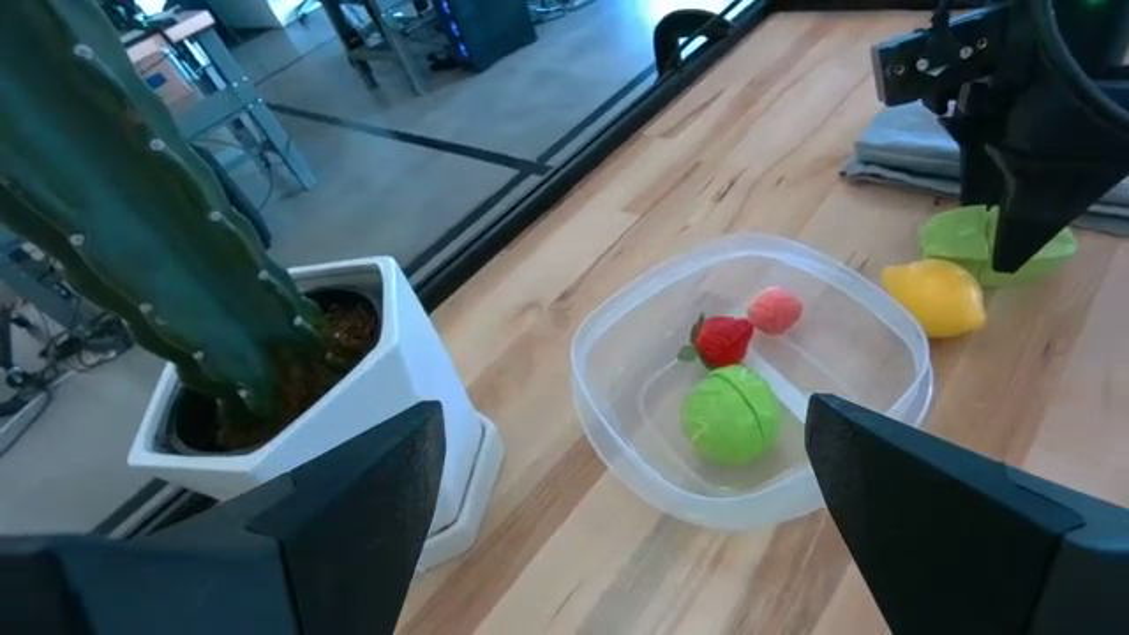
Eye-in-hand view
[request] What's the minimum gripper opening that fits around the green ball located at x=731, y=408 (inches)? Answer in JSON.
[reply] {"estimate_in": 1.9}
